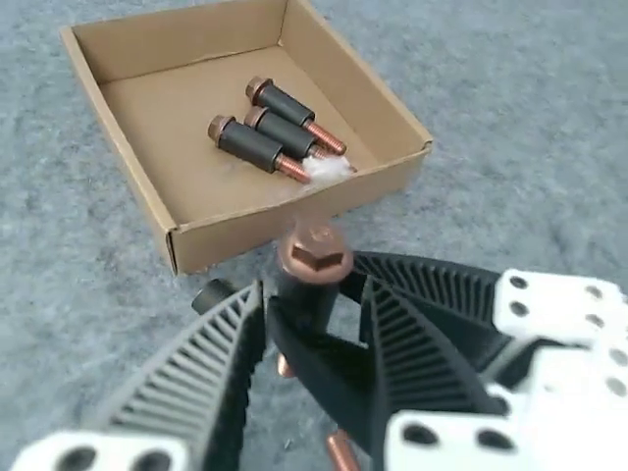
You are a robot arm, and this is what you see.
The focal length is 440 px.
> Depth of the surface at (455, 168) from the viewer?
~28.5 centimeters
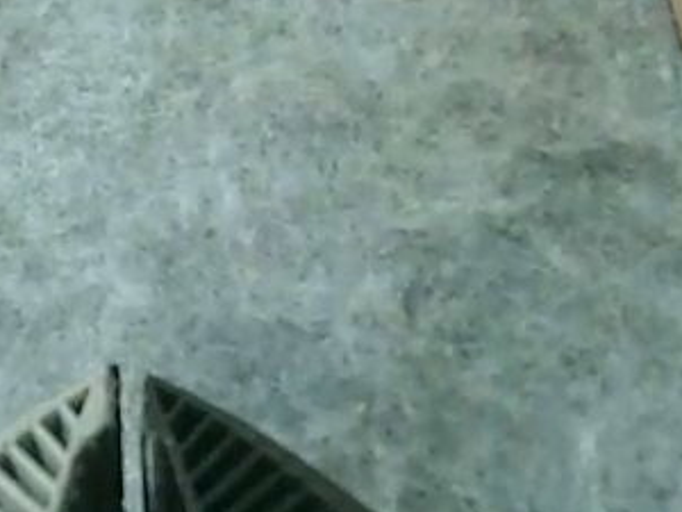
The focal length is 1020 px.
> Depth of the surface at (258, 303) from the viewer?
~16.1 centimeters
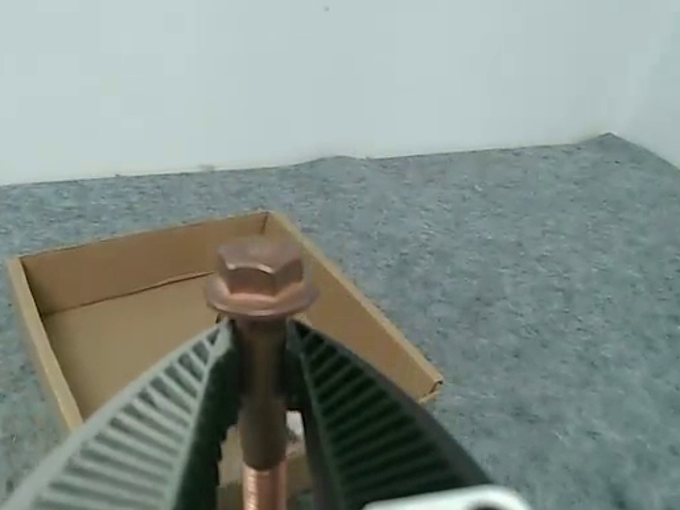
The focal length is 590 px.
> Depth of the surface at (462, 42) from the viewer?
~52.7 centimeters
